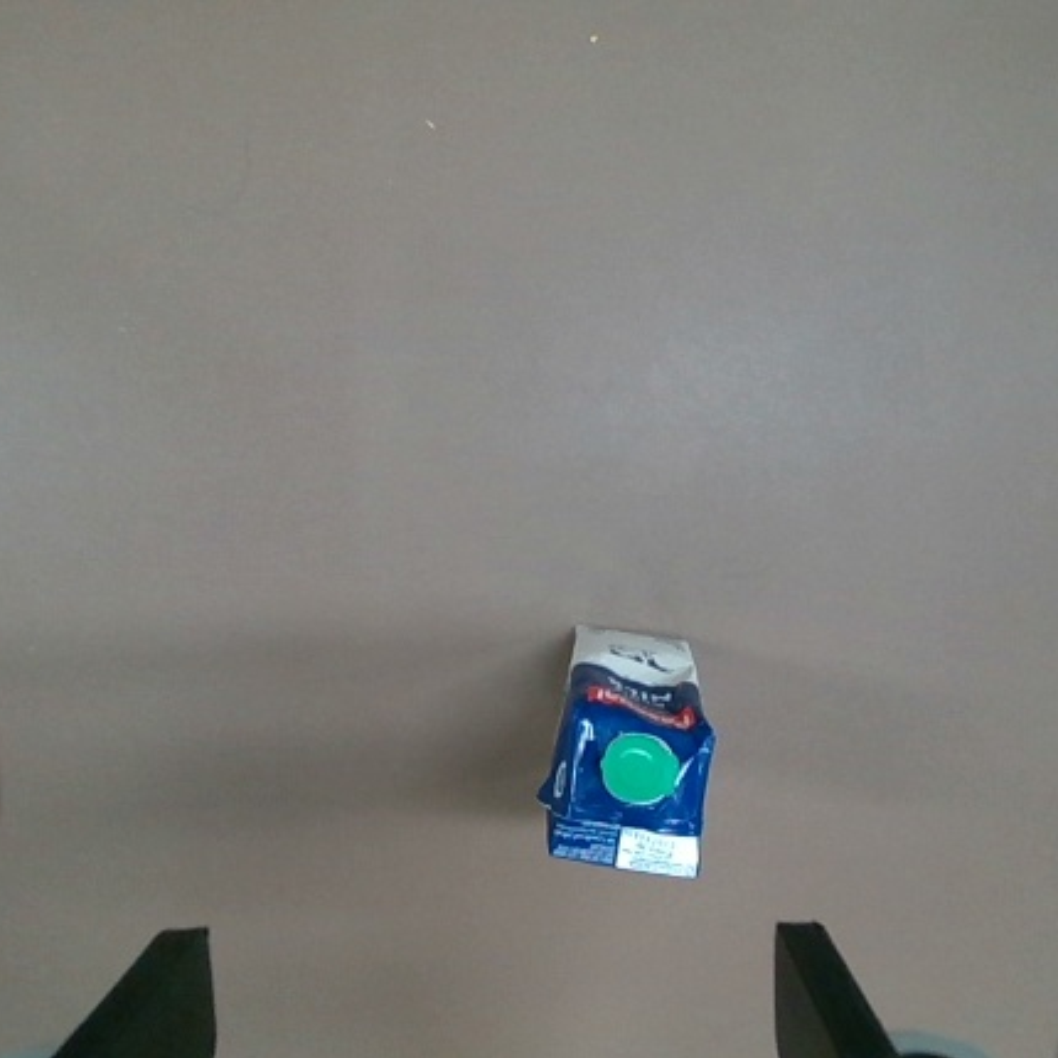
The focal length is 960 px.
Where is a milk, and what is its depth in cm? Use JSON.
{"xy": [626, 788], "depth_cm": 43.5}
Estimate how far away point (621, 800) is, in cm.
43.9
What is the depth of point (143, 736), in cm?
65.0
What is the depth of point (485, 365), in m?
0.61
